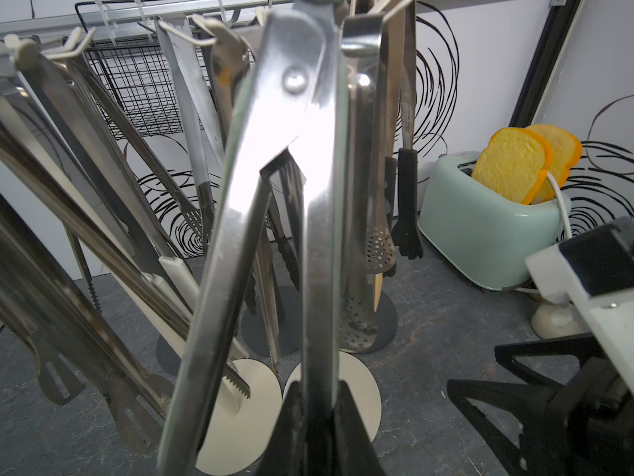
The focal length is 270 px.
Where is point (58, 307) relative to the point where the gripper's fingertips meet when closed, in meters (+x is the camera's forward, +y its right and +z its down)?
(0.046, -0.138, -0.017)

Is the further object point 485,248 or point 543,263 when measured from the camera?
point 485,248

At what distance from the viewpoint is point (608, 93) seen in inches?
17.93

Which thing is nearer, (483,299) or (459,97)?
(483,299)

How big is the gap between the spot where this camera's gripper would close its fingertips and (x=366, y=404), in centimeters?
32.8

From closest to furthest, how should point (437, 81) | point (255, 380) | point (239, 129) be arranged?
1. point (239, 129)
2. point (255, 380)
3. point (437, 81)

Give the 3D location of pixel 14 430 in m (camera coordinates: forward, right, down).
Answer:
(0.384, -0.444, 0.265)

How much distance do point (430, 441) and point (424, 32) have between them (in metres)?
0.61

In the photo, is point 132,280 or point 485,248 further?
point 485,248

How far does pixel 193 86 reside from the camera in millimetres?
207

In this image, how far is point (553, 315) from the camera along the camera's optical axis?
0.41 meters

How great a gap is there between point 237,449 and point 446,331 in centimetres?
35.1

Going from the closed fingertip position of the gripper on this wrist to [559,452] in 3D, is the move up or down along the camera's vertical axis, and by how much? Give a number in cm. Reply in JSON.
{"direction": "down", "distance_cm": 5.2}

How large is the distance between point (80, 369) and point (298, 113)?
19.5cm

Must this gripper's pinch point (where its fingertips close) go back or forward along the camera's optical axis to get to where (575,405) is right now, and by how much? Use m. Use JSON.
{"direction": "forward", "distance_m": 0.045}

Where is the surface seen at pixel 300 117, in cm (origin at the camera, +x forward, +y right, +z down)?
(7.1, -0.4, -3.0)

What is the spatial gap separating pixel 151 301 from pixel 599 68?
2.399 ft

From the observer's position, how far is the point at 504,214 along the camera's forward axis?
0.40 meters

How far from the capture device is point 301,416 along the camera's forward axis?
0.07 metres

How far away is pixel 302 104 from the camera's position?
7.1cm

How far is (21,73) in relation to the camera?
0.10 metres

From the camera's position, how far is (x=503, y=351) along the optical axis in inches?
9.35

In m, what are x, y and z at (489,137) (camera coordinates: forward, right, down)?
(0.634, 0.408, -0.223)

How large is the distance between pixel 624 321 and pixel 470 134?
587mm

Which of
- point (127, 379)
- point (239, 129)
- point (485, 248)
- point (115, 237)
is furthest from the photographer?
point (485, 248)

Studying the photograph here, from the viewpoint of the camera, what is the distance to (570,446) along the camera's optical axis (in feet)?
0.44

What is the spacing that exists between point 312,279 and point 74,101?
0.14 metres
